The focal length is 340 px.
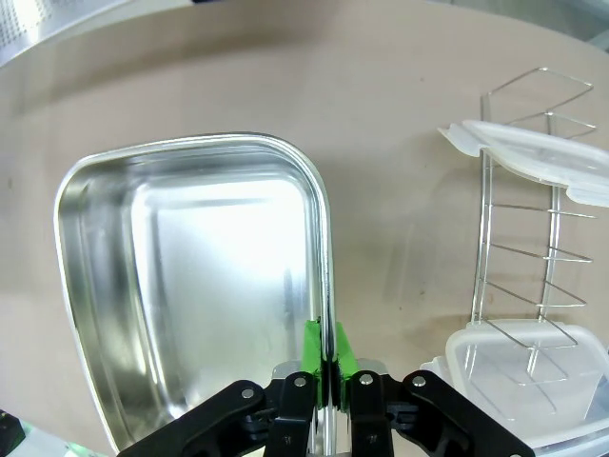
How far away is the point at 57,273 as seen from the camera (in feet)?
1.147

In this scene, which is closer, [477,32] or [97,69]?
[477,32]

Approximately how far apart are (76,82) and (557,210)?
0.569 meters

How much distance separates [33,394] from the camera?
0.380 m

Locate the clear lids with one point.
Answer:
[533, 152]

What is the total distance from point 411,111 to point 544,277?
227mm

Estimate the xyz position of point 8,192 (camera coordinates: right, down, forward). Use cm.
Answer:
(-40.7, -6.1, 34.3)

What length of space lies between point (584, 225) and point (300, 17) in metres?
0.383

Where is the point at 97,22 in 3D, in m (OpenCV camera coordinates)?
(-0.260, -0.269, 0.314)

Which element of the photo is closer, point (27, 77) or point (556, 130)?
point (556, 130)

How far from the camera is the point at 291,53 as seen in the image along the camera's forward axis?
0.304 metres

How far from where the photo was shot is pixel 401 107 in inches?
11.93

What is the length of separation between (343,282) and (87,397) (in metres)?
0.381

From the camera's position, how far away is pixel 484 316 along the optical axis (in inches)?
12.54

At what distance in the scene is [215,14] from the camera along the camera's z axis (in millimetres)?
303

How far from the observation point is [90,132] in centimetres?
32.6

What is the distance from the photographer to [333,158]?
1.028 feet
